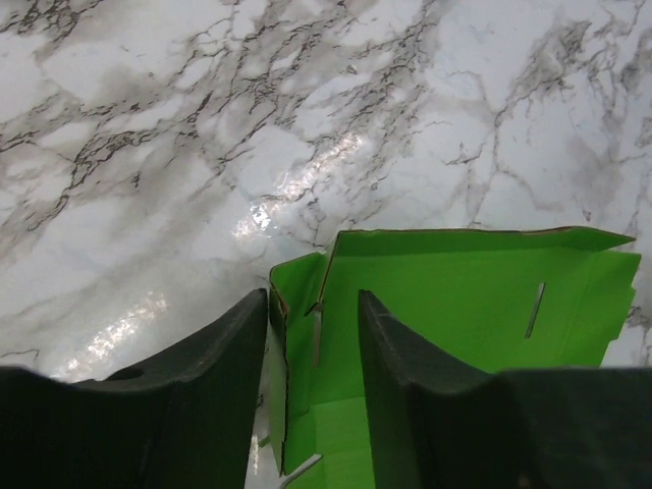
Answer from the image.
The segment joining the box located at [458, 295] and the surface at [325, 413] has a length of 8.7 cm.
From the lens, the box located at [458, 295] is about 19.8 cm away.
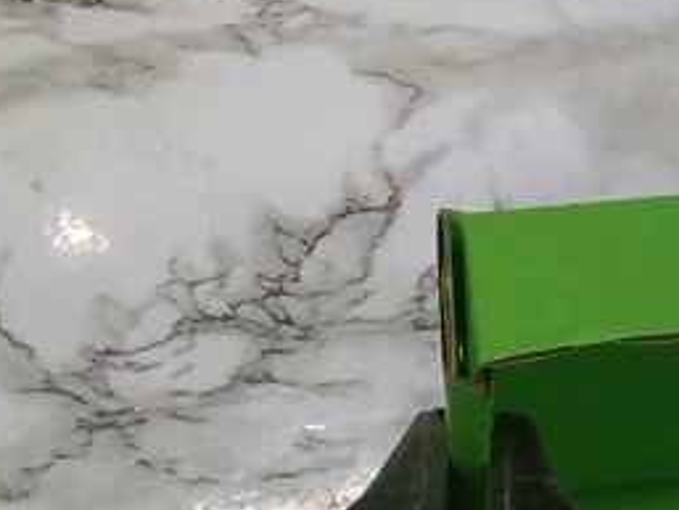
The segment joining the surface at [157, 173] and the surface at [622, 67] has a length of 11.4 cm.
From the lens, the surface at [33, 476] is about 23.6 cm away.
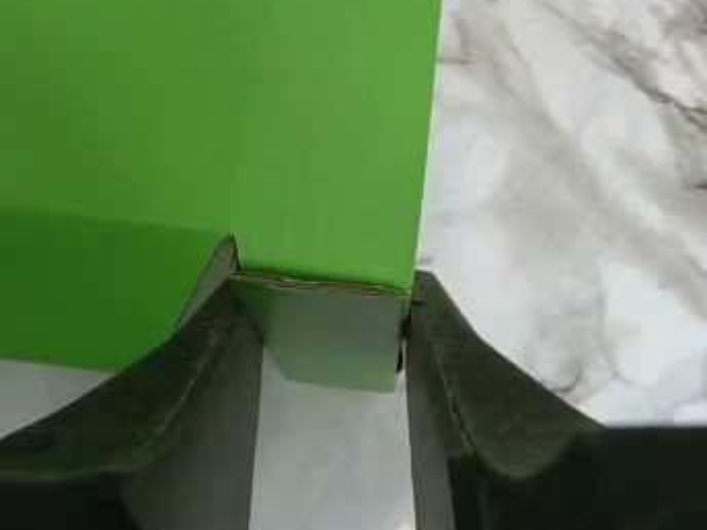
The segment joining the surface at [566, 370] and the surface at [613, 50] has a length of 10.5 cm.
From the lens, the surface at [613, 50] is about 25.2 cm away.
